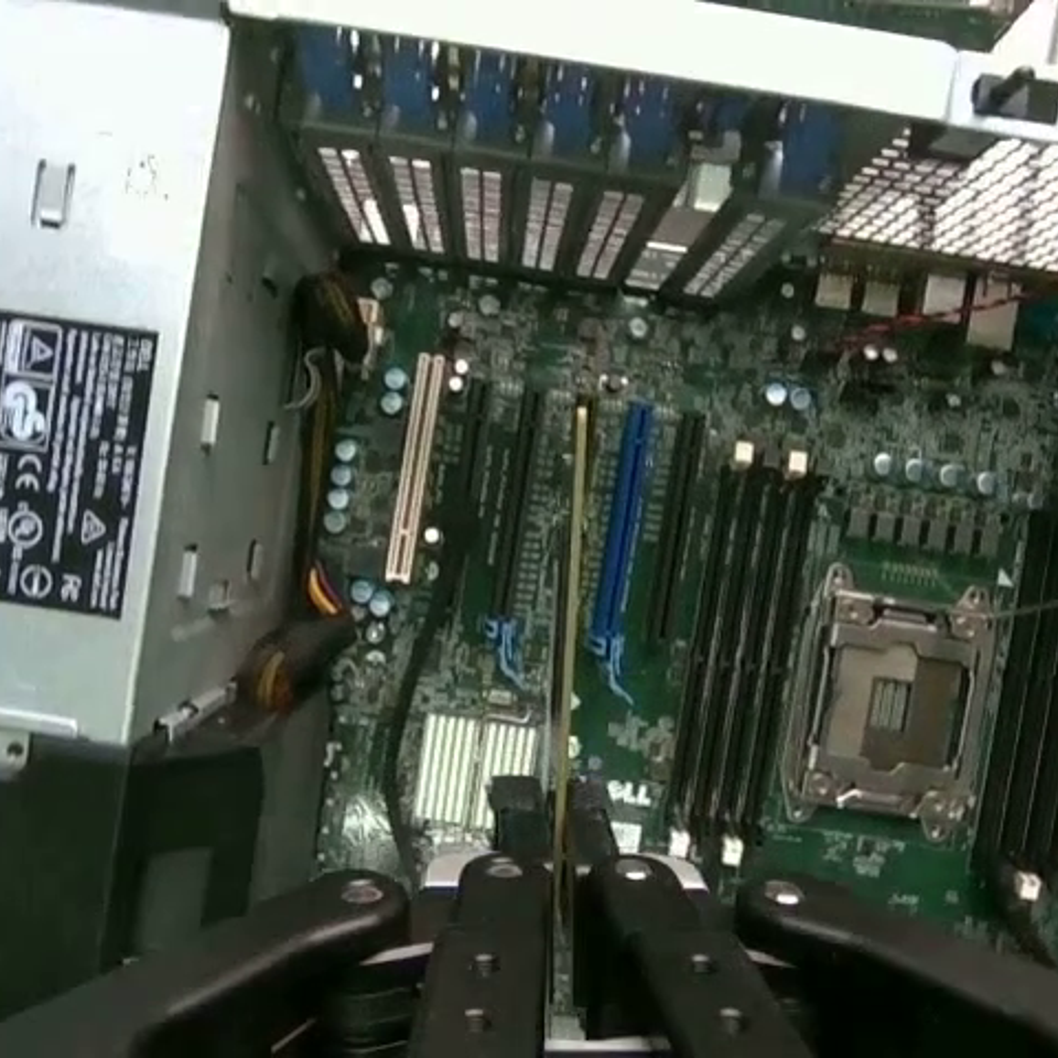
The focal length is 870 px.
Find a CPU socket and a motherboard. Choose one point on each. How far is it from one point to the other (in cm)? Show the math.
CPU socket: at (893, 671), depth ≈ 33.9 cm
Motherboard: at (849, 508), depth ≈ 33.9 cm
Gap in the image plane ≈ 6.6 cm
Depth gap = 33.9 − 33.9 = 0.0 cm
Total distance = √(gap in the image plane² + depth gap²) = √(6.6² + 0.0²) = 6.6 cm
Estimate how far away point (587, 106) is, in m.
0.216
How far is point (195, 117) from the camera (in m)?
0.191
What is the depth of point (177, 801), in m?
0.206
